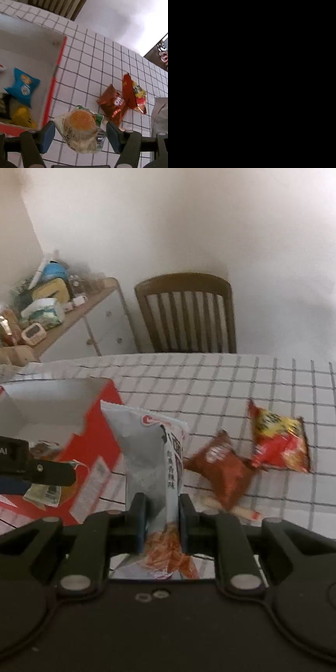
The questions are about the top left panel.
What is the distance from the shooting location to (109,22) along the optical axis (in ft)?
3.699

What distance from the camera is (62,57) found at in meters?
0.406

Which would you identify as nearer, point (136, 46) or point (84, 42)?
point (84, 42)

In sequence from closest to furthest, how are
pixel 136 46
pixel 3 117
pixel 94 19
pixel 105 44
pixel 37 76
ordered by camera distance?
pixel 3 117 < pixel 37 76 < pixel 105 44 < pixel 94 19 < pixel 136 46

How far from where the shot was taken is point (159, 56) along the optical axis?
7.834 ft

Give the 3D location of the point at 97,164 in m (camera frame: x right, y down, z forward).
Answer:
(0.030, 0.175, 0.294)

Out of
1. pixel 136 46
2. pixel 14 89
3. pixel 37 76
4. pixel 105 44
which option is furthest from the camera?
pixel 136 46

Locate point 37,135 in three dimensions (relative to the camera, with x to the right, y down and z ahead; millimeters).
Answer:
(-32, 35, 94)

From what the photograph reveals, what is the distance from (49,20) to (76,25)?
10.1cm

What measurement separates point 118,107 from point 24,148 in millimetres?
290

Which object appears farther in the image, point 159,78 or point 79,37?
point 159,78

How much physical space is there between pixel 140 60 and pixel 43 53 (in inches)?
15.80

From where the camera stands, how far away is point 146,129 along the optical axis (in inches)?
15.96

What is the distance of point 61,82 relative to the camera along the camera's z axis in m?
0.362

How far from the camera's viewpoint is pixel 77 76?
1.295ft

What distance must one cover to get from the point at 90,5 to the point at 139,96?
91.3 cm

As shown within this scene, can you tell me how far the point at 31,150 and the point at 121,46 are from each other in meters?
0.551

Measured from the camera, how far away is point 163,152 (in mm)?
66

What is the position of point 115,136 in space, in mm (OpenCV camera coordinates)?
(23, 37, 101)

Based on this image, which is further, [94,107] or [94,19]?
[94,19]

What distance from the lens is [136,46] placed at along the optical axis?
129.5 centimetres

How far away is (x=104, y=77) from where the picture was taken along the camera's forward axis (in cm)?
43.5
